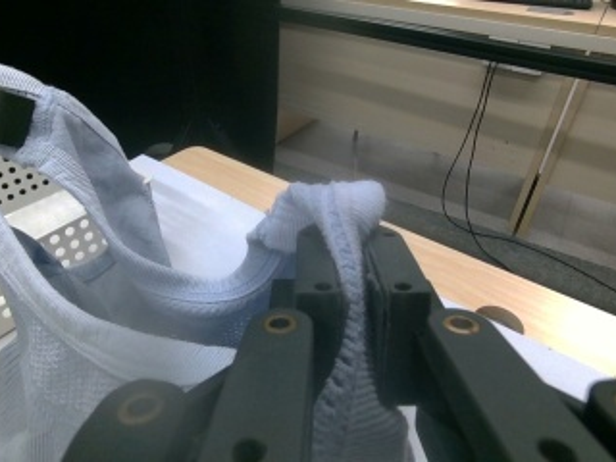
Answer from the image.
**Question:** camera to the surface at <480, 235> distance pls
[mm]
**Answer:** Looks like 1572 mm.

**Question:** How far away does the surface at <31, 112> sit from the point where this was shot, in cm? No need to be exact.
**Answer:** It's about 19 cm away.

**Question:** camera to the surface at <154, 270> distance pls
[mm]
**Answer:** Somewhere near 181 mm.

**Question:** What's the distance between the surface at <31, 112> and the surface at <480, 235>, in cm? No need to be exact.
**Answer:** ~159 cm

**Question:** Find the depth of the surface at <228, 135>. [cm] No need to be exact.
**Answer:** Roughly 135 cm.

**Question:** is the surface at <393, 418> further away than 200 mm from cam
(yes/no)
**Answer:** No

